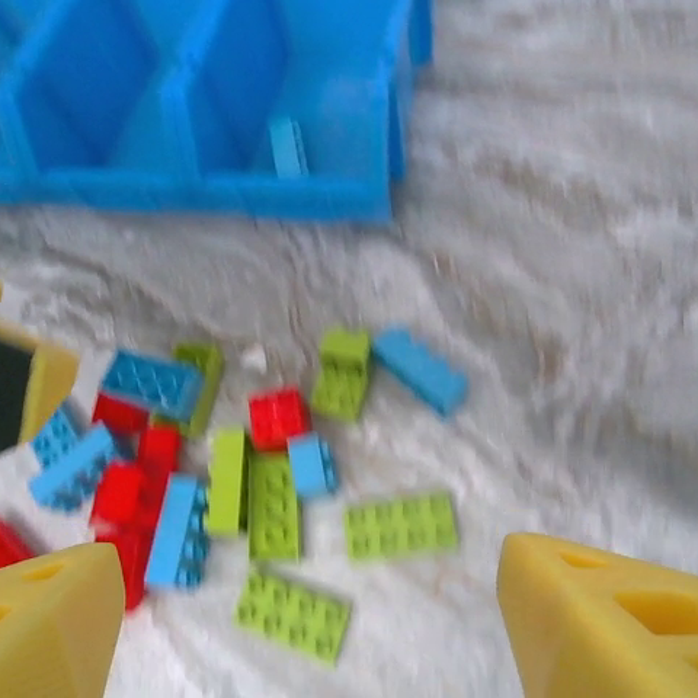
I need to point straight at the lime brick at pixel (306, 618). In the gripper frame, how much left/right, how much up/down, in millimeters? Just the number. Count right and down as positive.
(1, 203)
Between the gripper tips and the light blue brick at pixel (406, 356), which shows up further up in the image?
The light blue brick at pixel (406, 356)
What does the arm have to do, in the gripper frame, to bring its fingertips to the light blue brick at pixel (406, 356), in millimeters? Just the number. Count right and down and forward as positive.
(64, 83, 249)
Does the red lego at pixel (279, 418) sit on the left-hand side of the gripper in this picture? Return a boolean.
True
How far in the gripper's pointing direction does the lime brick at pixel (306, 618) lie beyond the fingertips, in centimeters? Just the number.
15.6
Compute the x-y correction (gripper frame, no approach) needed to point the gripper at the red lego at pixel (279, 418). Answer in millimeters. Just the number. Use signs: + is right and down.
(-14, 115)
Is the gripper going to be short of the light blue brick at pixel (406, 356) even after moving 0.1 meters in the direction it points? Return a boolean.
True
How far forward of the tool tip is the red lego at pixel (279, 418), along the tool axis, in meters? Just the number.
0.228
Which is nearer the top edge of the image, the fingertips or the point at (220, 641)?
The fingertips
